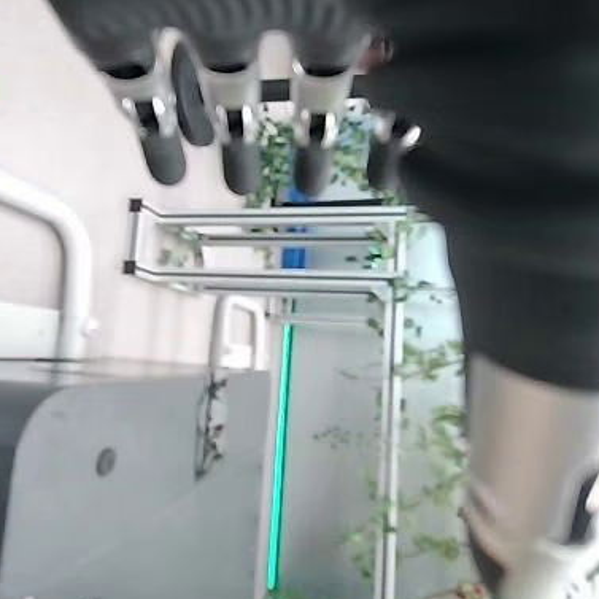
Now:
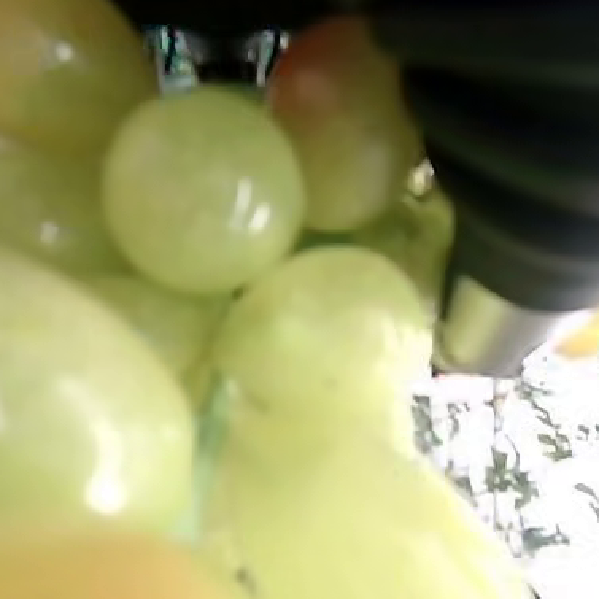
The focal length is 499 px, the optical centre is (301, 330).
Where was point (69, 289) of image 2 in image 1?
out of view
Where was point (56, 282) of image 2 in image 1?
out of view
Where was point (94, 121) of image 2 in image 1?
out of view
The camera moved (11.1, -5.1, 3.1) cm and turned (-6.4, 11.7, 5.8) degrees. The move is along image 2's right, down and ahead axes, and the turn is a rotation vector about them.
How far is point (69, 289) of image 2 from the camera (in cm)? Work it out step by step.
Same point in image 1: out of view, so can't triangulate
Depth ≈ 6.2 cm
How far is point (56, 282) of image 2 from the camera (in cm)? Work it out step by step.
Same point in image 1: out of view, so can't triangulate
Depth ≈ 6.2 cm
